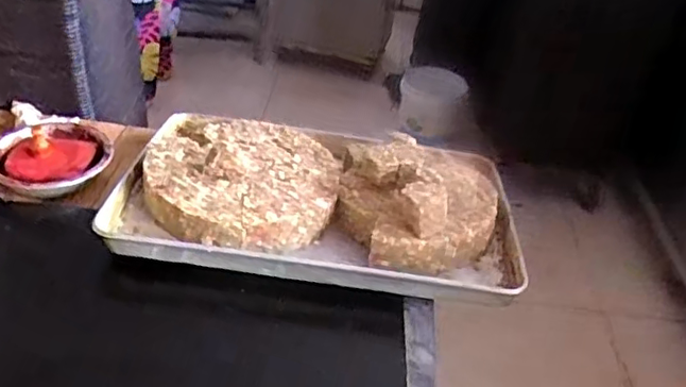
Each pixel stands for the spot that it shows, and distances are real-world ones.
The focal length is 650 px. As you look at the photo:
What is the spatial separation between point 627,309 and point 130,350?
172.3 cm

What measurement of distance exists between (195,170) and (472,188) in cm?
43.0

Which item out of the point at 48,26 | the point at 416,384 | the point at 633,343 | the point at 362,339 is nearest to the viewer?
the point at 416,384

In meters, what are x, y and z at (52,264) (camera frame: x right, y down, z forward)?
(-0.423, 0.103, 0.944)

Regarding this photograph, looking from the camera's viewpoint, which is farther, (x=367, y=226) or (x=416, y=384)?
(x=367, y=226)

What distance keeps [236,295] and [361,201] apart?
243 millimetres

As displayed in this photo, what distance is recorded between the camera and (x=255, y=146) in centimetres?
112.4

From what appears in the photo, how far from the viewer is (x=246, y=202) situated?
3.145 feet

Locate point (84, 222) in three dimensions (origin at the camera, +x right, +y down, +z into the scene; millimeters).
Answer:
(-402, 45, 1007)

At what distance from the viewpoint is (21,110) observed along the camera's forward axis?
120.2 cm

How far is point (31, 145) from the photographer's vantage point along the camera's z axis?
3.439 feet

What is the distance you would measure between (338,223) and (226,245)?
18.3cm

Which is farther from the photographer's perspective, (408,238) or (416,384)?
(408,238)

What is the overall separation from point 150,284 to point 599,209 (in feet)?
6.144

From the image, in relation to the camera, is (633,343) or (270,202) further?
(633,343)

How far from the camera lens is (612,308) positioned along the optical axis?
204.6 centimetres

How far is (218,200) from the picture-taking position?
0.948m

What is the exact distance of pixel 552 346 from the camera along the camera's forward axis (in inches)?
75.42

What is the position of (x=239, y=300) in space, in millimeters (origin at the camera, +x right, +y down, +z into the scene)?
(-145, 150, 909)

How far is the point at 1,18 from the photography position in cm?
108.7

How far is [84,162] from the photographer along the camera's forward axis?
3.442ft

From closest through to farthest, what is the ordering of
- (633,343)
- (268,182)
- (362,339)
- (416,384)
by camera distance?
(416,384) < (362,339) < (268,182) < (633,343)

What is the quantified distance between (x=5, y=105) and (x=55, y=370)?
689 mm
